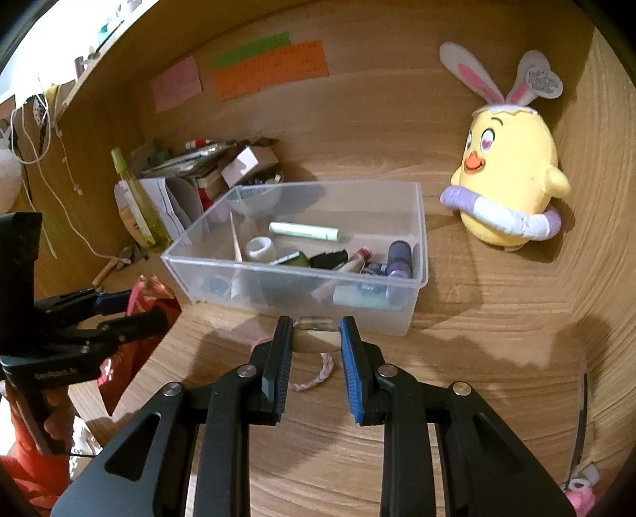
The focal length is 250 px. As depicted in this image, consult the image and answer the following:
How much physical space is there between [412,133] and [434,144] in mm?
38

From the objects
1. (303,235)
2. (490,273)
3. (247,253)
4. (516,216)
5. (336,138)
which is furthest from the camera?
(336,138)

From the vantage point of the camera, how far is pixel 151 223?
382mm

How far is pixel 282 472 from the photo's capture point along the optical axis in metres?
0.13

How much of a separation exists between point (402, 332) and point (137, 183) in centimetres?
45.7

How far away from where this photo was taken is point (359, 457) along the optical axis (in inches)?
5.17

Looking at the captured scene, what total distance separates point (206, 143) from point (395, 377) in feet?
1.59

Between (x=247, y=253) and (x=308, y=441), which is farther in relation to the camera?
(x=247, y=253)

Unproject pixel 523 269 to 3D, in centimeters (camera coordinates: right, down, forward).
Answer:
(25.4, 0.7, 21.5)

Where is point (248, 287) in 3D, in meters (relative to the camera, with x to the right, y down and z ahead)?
(-0.060, 0.021, 0.219)

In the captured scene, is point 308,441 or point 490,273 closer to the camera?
point 308,441

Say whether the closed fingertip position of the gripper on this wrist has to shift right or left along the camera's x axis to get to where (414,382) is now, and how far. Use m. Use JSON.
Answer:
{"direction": "right", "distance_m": 0.033}

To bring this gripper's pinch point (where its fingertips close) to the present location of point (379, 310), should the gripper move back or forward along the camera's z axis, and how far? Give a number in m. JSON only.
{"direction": "forward", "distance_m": 0.053}

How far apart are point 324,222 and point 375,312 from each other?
17.9cm

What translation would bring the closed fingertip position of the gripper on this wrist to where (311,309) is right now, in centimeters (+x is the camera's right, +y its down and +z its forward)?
(-0.2, 0.3, 8.4)

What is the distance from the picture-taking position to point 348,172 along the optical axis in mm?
392

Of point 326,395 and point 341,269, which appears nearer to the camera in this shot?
point 326,395

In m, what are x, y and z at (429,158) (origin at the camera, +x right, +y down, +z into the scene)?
(0.182, -0.165, 0.329)

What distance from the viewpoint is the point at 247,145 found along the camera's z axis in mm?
344

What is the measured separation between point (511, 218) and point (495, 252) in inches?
3.48

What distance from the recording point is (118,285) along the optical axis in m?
0.35

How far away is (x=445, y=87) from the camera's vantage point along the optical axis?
0.802 feet

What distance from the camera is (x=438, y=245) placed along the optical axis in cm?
28.0

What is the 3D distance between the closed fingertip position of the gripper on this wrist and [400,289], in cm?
6.9

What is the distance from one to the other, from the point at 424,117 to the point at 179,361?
1.477ft

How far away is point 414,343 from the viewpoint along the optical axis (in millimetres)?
194

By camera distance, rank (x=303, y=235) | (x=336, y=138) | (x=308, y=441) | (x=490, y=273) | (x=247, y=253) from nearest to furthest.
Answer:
(x=308, y=441) → (x=490, y=273) → (x=247, y=253) → (x=303, y=235) → (x=336, y=138)
